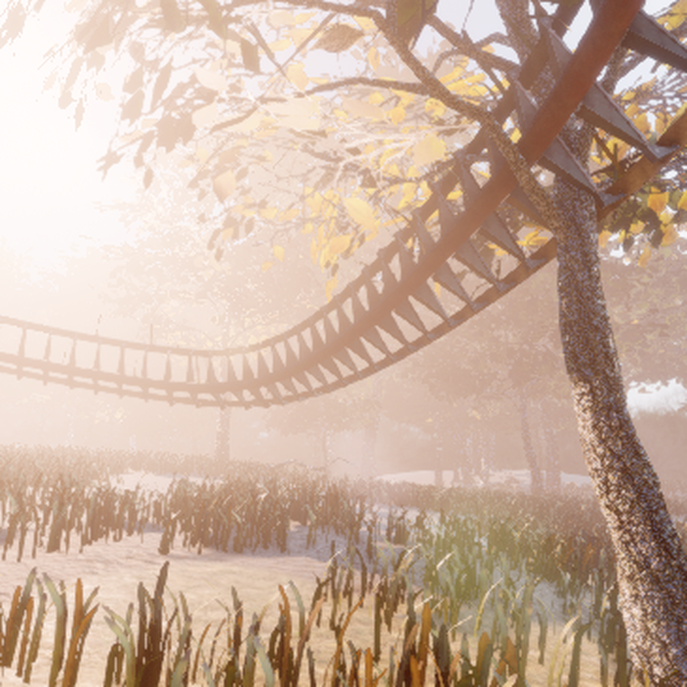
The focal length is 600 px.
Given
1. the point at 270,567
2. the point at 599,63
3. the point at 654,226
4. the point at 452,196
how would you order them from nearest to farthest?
the point at 599,63 → the point at 270,567 → the point at 452,196 → the point at 654,226

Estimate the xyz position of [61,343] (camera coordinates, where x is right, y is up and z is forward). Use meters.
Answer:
(-35.57, -0.18, 72.63)

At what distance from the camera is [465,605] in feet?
35.0

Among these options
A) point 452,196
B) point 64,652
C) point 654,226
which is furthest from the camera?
point 654,226

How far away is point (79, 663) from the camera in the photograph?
19.2 ft

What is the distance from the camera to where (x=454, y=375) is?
48173 millimetres

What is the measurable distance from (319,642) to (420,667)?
249 centimetres

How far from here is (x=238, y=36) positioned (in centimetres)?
1018

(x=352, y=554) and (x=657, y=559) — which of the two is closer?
(x=657, y=559)

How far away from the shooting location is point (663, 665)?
21.7 ft

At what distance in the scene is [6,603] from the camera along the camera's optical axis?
7.30 m

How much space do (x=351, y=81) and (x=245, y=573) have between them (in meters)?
8.18

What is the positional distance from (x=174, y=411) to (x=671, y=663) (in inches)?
2363

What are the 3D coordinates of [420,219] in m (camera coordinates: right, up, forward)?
(1.34, 2.20, 11.40)

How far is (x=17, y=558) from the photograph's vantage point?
9246 millimetres

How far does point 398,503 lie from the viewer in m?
32.2

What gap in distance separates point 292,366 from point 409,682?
1290 cm

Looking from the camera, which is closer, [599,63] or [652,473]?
[599,63]

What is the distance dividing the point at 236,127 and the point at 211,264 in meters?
30.2

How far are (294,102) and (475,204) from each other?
3.24m

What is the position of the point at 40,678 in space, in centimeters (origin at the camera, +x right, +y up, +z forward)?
(-297, -328, 537)

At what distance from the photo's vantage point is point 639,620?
6.94 meters

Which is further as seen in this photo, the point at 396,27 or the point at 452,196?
the point at 452,196
